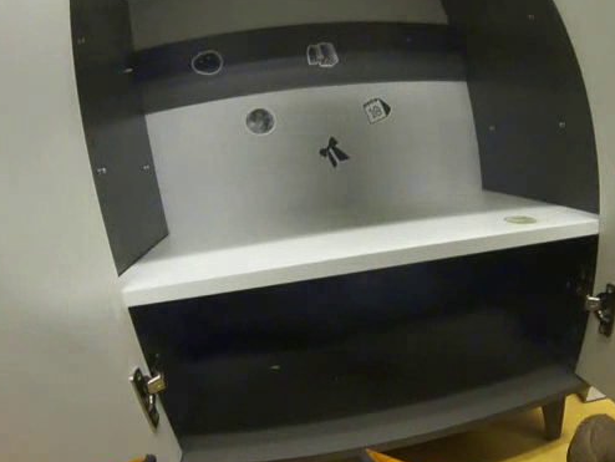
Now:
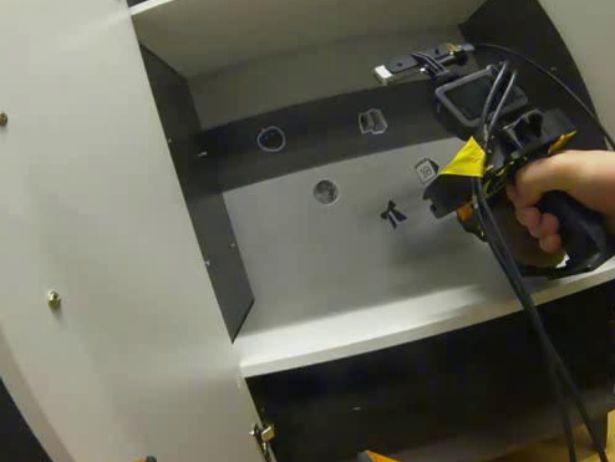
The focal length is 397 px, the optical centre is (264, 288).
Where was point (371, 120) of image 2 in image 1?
[321, 53]
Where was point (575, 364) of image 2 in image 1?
[531, 335]
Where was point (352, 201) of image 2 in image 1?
[289, 133]
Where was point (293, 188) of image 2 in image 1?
[224, 115]
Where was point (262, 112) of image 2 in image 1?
[202, 36]
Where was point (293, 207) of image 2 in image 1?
[221, 134]
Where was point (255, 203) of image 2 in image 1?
[180, 127]
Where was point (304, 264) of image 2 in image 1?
[227, 202]
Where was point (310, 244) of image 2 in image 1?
[236, 180]
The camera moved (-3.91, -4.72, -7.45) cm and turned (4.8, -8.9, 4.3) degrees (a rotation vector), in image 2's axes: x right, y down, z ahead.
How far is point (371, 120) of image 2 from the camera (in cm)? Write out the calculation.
Match in image 1: (321, 53)
Lens distortion: too large to triangulate
Depth by eye ≈ 55.6 cm
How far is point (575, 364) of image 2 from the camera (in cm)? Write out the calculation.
Match in image 1: (531, 335)
Lens distortion: too large to triangulate
Depth by eye ≈ 42.9 cm
